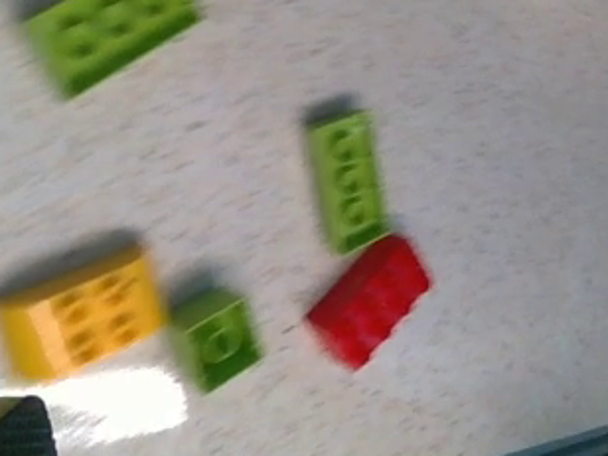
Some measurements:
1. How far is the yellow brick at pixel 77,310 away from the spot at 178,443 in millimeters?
93
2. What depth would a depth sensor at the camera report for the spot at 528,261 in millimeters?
472
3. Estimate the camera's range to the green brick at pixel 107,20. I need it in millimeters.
276
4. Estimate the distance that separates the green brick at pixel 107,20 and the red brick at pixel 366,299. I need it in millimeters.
176
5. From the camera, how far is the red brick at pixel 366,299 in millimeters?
371
